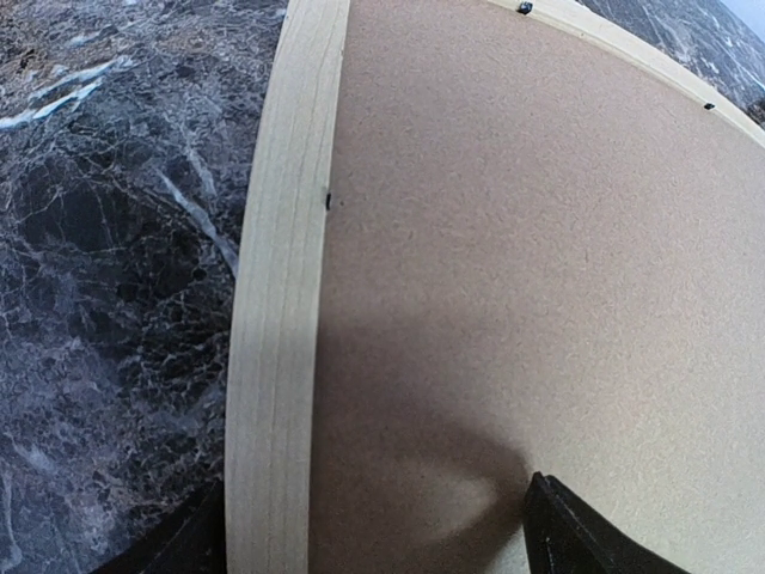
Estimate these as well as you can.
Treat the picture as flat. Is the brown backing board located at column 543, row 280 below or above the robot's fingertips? Above
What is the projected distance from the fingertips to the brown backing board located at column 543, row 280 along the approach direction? About 4.4 cm
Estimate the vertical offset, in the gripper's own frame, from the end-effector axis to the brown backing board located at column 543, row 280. Up 4.2 cm
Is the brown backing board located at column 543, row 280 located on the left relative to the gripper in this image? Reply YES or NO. NO
